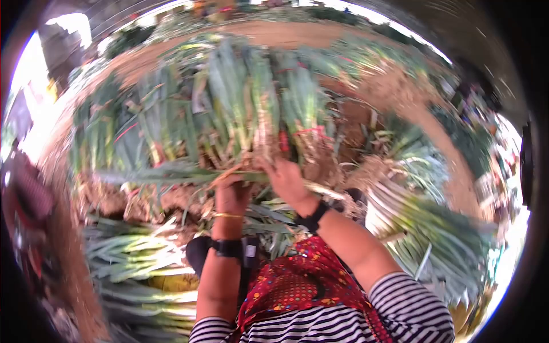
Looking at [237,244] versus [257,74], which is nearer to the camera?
[237,244]

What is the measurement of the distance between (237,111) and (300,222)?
0.676 meters

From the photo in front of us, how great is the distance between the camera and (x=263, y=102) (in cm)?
85.7

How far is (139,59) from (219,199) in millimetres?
3016

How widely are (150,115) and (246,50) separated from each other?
2.264 ft

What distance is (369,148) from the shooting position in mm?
1217

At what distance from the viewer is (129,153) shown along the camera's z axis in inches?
30.17

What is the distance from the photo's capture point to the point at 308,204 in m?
0.333

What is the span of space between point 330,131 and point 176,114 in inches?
38.80

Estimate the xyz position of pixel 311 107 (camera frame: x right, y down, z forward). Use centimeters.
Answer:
(24.4, -33.6, 91.9)

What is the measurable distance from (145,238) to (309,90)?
1264 mm

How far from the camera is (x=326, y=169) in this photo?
0.952 meters

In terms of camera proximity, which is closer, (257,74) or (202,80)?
(257,74)

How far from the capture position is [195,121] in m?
0.919

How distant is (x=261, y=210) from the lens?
81.1 centimetres

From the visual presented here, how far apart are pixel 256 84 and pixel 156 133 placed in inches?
23.79

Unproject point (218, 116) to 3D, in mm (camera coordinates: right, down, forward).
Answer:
(-270, -281, 922)

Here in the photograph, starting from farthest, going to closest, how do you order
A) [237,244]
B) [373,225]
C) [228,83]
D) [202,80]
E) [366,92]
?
[366,92]
[202,80]
[228,83]
[373,225]
[237,244]

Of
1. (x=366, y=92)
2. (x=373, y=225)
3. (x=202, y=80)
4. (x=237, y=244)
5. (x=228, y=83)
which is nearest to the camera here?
(x=237, y=244)

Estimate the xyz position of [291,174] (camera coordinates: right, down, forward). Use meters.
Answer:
(0.048, 0.015, 0.345)

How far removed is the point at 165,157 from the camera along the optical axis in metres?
0.805

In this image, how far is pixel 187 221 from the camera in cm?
82.0
